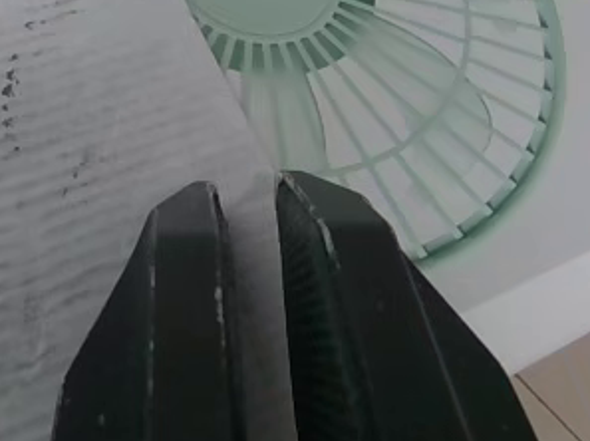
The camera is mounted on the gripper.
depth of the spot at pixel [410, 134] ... 12.2 cm
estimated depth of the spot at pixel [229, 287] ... 7.8 cm
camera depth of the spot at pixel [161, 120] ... 10.6 cm
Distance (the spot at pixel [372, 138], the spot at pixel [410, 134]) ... 0.6 cm
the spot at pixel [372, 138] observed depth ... 12.1 cm
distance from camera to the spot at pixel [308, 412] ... 8.3 cm
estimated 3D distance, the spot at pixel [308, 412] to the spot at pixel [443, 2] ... 8.2 cm
